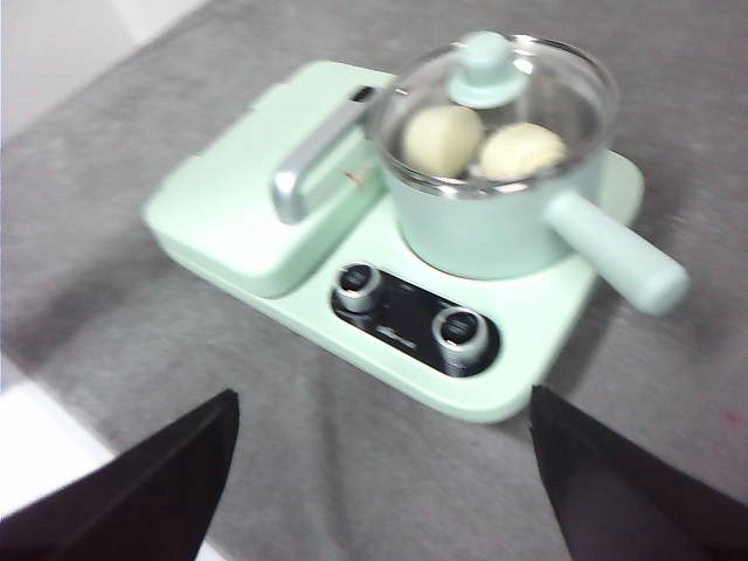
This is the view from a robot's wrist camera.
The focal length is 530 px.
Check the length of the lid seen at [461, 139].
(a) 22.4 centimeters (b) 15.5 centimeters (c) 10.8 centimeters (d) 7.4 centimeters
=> b
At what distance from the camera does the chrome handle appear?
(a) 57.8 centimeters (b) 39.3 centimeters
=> b
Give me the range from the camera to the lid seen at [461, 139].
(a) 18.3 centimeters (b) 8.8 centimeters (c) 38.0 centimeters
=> c
